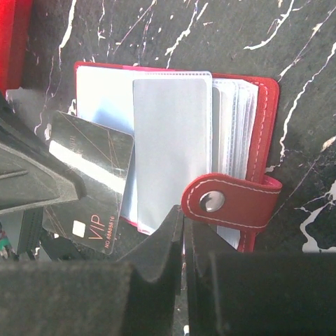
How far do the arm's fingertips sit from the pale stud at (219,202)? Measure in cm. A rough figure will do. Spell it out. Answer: three centimetres
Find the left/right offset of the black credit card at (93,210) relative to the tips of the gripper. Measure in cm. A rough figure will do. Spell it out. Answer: left by six centimetres
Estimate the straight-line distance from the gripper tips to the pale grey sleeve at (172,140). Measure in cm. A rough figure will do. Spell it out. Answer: four centimetres
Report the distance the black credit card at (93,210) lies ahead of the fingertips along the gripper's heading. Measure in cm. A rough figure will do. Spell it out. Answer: three centimetres
